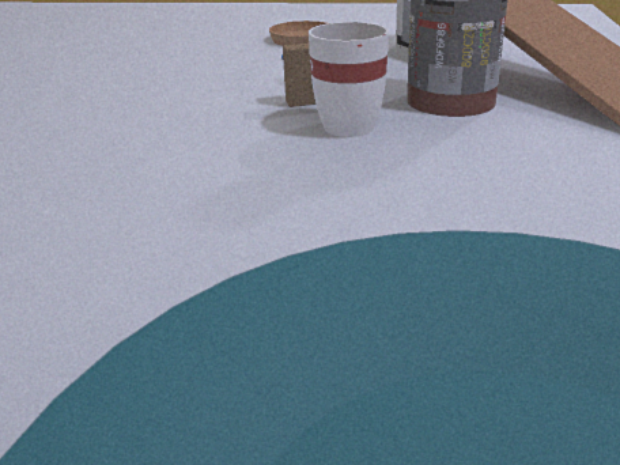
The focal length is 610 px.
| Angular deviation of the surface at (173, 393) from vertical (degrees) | 68 |
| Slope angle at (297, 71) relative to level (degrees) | 90 |
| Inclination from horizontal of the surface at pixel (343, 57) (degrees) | 89 |
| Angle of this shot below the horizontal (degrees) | 32 |
